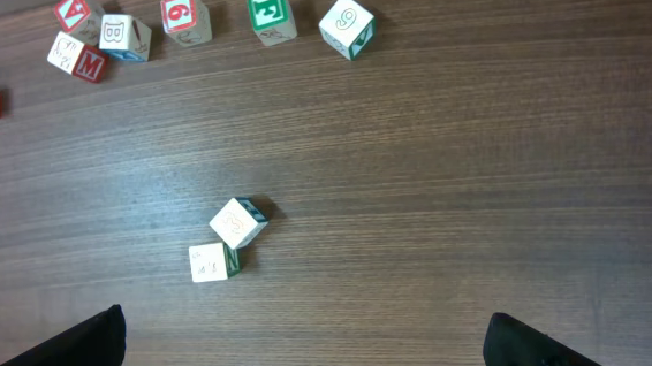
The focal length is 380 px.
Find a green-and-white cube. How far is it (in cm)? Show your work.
Position in the image: (268, 6)
Edges: (252, 23), (291, 10)
Apparent size = sqrt((291 - 252)^2 + (23 - 10)^2) = 41 px
Real size ≈ 3.2 cm
Distance from the camera = focal length * real size / apparent size = 380 * 3.2 / 41 = 29.7 cm
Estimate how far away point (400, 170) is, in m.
0.30
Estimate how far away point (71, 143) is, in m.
0.36
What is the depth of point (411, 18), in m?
0.30
